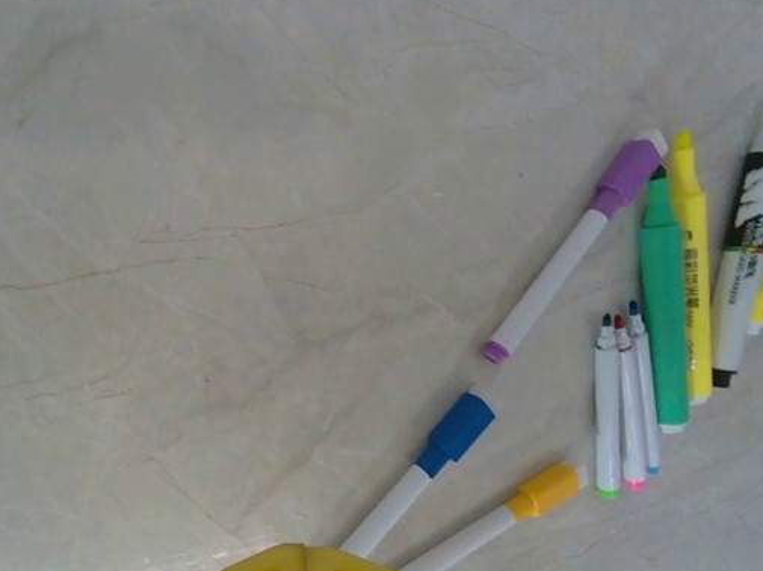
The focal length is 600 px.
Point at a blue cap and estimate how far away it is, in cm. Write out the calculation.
Position in the image: (458, 428)
Endpoints: (424, 470), (483, 401)
Span in the image = sqrt((483 - 424)^2 + (470 - 401)^2) = 91 px
Physical span ≈ 3.4 cm
Distance = focal length * physical span / span in the image = 600 * 3.4 / 91 = 22.4 cm
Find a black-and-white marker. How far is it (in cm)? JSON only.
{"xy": [750, 239], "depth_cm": 26.6}
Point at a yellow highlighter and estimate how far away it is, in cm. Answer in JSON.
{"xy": [692, 262], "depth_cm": 25.3}
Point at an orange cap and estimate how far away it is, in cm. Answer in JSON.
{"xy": [546, 490], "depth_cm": 25.1}
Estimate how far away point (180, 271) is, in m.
0.18
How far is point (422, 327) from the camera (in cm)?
21.9
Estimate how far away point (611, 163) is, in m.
0.24
